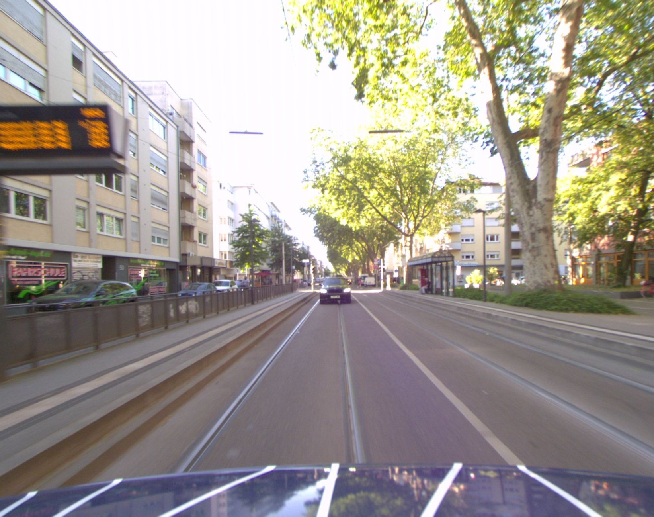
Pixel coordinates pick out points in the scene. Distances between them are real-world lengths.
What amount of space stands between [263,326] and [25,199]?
16555 mm

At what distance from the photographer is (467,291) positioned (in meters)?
22.4

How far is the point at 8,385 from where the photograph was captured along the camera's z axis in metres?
5.21

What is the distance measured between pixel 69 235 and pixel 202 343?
1524cm

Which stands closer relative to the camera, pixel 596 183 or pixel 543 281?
pixel 543 281

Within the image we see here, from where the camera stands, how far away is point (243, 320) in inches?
489

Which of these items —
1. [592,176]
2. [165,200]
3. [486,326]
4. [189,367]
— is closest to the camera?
[189,367]

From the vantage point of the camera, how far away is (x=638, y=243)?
81.9ft

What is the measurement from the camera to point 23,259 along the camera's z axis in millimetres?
16088

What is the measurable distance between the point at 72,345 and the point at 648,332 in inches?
473

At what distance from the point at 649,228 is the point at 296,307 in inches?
911

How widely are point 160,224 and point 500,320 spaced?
2553 centimetres

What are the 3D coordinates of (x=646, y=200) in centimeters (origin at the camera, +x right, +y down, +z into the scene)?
(1967, -351, 2208)

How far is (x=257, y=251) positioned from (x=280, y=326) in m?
29.9

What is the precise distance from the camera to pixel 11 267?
18.6 metres

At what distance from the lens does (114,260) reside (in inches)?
899

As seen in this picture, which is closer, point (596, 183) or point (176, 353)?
point (176, 353)

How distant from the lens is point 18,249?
1572 centimetres

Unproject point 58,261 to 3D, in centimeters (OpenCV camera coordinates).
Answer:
(-1314, 20, 1817)

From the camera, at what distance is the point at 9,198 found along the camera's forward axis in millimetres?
18951

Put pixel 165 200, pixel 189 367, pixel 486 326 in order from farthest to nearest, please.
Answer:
pixel 165 200 → pixel 486 326 → pixel 189 367

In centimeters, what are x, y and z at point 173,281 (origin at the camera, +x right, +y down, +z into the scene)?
(-1304, 205, 3119)

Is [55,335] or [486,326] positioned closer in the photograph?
[55,335]
